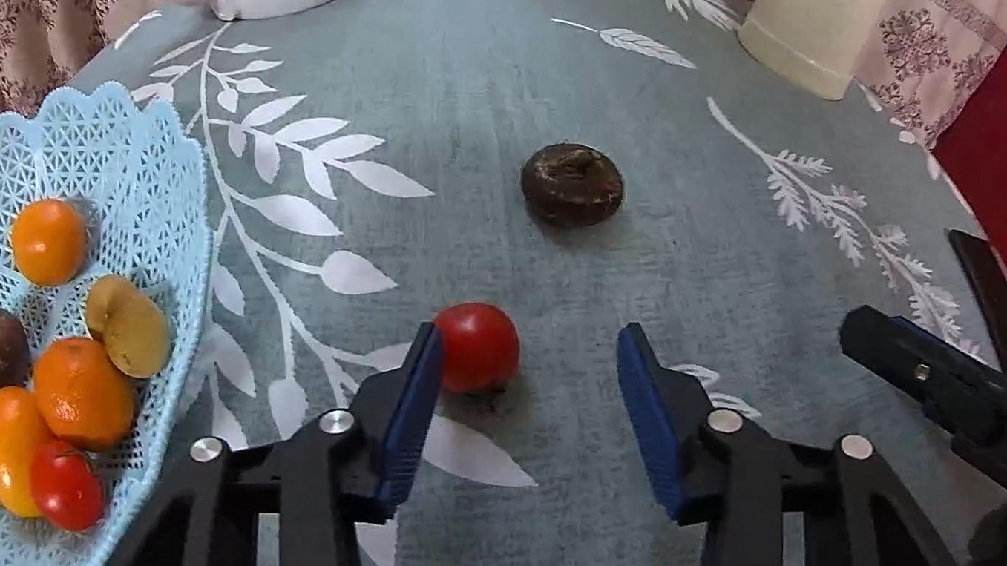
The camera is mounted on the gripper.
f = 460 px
Question: Reading the image from its top edge downward, does the red tomato at x=480, y=343 come before the dark brown fruit at x=571, y=185?
Answer: No

Question: A card covers exactly one half of the image, left or right. Which half must it be if the part of the light blue lattice fruit basket at x=138, y=175 is hidden?
Answer: Left

Question: Scanning the photo from top to bottom, which of the red tomato at x=480, y=343 or the dark brown fruit at x=571, y=185 would you reach last?
Answer: The red tomato

